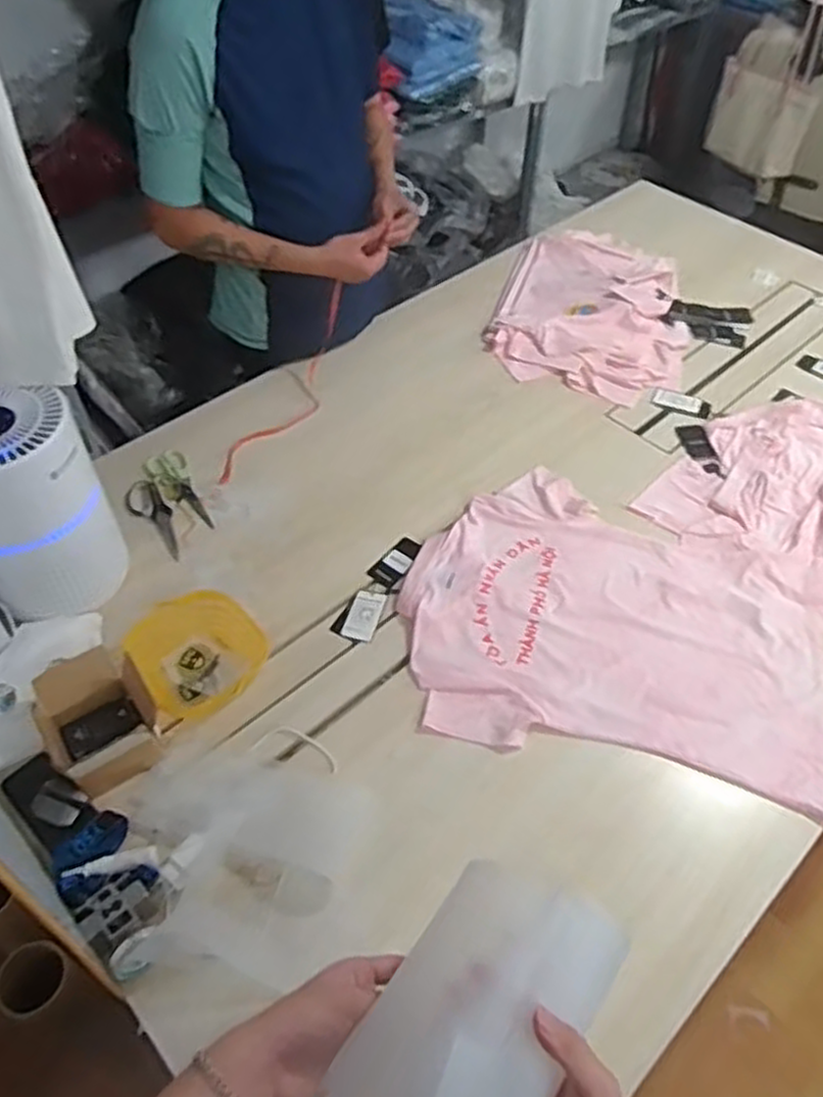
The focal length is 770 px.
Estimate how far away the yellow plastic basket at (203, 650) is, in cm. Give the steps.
Opposite edges: (142, 683), (256, 622)
Physical size ≈ 17.1 cm
Size in the image = √((256 - 142)² + (683 - 622)²) = 129 px
Depth = focal length · physical size / size in the image = 770 · 17.1 / 129 = 102.1 cm
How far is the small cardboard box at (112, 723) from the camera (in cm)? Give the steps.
Opposite edges: (58, 664), (135, 776)
Physical size ≈ 16.3 cm
Size in the image = √((135 - 58)² + (776 - 664)²) = 136 px
Depth = focal length · physical size / size in the image = 770 · 16.3 / 136 = 92.3 cm
